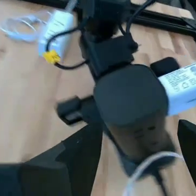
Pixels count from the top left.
<question>Before grasping the white adapter near (186, 86), what lateral and vertical alignment move is needed?
a. left: 4.2 centimetres; up: 1.0 centimetres
b. right: 4.2 centimetres; up: 1.0 centimetres</question>
<answer>b</answer>
<question>Seen from my wrist camera, is the thin white USB lead near (147, 160) above or below my line, and how far?
a. up: 9.0 centimetres
b. down: 9.0 centimetres</question>
<answer>b</answer>
<question>Estimate the left/right move needed to align the gripper with the thin white USB lead near (147, 160). Measure in centimeters.</question>
<answer>right: 1.7 centimetres</answer>
<question>how much further forward from fingertips to the white adapter near (186, 86)
a. 3.2 centimetres
b. 7.6 centimetres
c. 11.8 centimetres
d. 4.9 centimetres</question>
<answer>d</answer>
<question>How far forward along the approach axis does the thin white USB lead near (147, 160) sit relative to the gripper's fingertips?
a. 2.1 centimetres
b. 7.4 centimetres
c. 3.9 centimetres</question>
<answer>b</answer>
